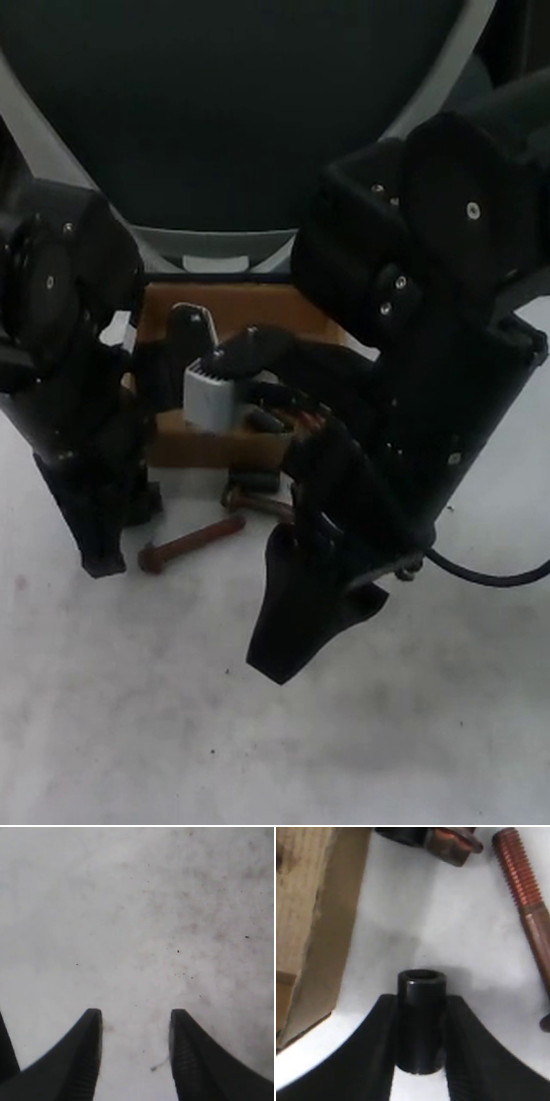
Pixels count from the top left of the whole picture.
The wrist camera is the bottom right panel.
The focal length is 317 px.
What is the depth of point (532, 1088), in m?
0.063
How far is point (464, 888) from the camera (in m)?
0.121
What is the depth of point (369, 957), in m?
0.133
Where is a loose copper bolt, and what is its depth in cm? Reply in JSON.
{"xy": [546, 947], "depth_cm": 10.8}
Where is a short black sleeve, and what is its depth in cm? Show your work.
Location: (420, 1039)
Endpoints: (419, 1074), (422, 969)
Size in pixels = sqrt((422 - 419)^2 + (1074 - 969)^2) = 105 px
True size: about 3.6 cm
Depth = focal length * true size / size in pixels = 317 * 3.6 / 105 = 10.9 cm
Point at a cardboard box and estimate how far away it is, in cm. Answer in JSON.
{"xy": [282, 915], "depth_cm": 13.7}
